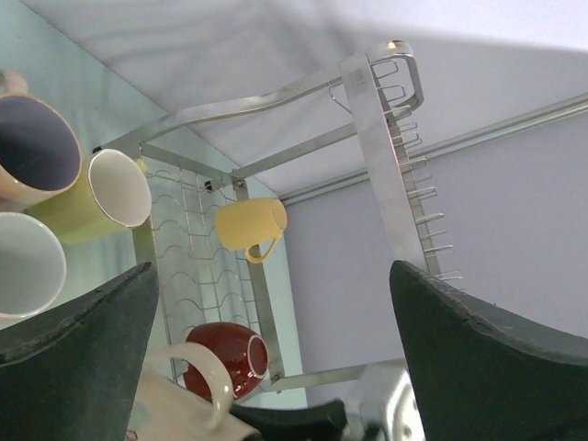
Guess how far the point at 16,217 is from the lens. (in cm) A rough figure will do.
29 centimetres
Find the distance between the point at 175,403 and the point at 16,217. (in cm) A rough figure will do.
19 centimetres
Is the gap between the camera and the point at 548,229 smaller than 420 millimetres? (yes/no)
no
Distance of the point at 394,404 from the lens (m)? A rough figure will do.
0.21 metres
